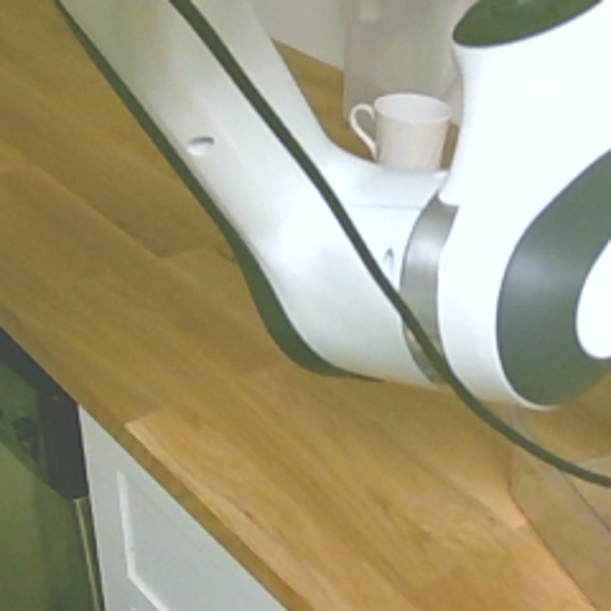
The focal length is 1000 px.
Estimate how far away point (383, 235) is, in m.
0.40
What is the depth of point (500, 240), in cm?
36.5
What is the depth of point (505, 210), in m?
0.37
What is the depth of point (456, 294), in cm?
37.4
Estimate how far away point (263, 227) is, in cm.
41.9
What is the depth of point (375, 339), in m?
0.41
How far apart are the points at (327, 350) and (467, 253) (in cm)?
9.9
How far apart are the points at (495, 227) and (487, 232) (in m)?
0.003
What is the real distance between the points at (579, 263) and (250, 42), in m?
0.15
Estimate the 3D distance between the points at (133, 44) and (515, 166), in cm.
14.0
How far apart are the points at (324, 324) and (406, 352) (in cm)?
4.5
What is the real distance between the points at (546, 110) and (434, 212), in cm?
5.6
